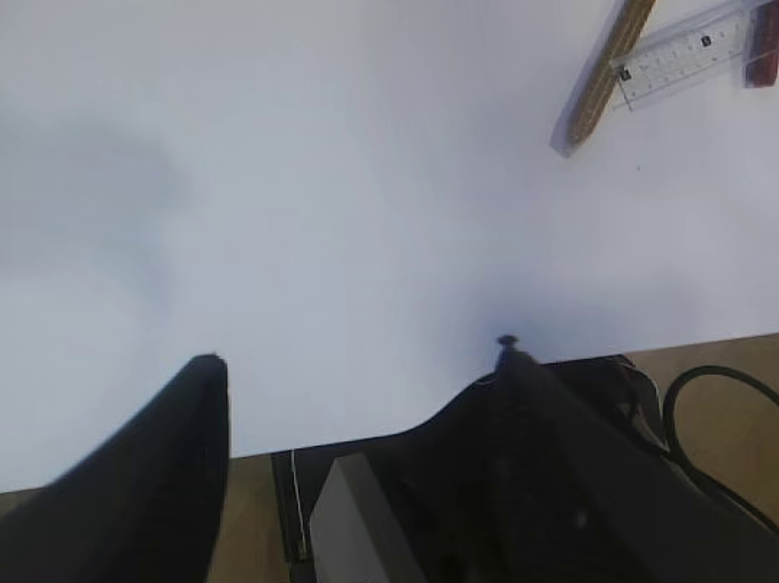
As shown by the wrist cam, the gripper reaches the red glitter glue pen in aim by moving up.
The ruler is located 35.2 centimetres from the end effector's fingertips.
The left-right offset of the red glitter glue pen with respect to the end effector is 22.8 centimetres to the right.
